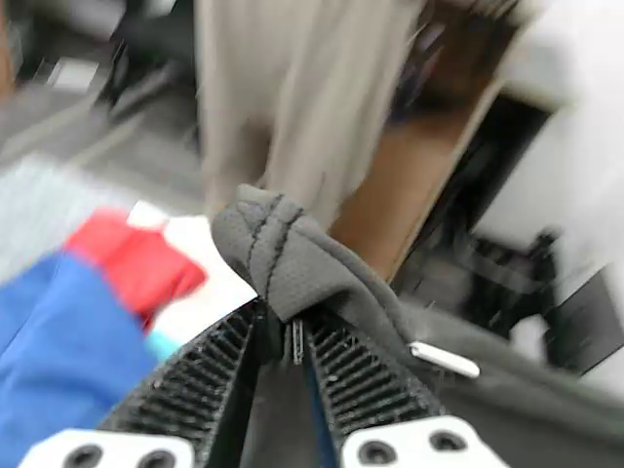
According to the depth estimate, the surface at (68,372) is 42.1 centimetres from the camera.
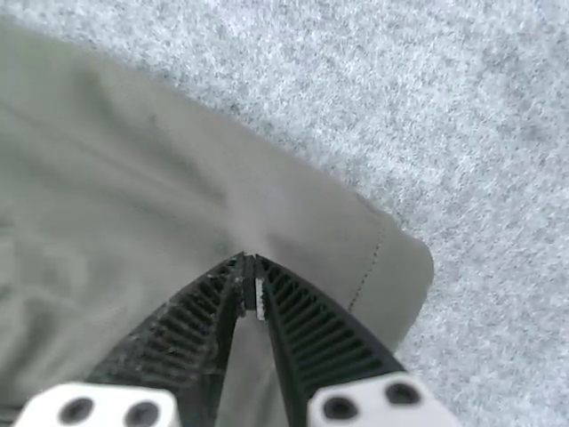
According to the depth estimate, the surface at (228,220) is 15.2 centimetres from the camera.
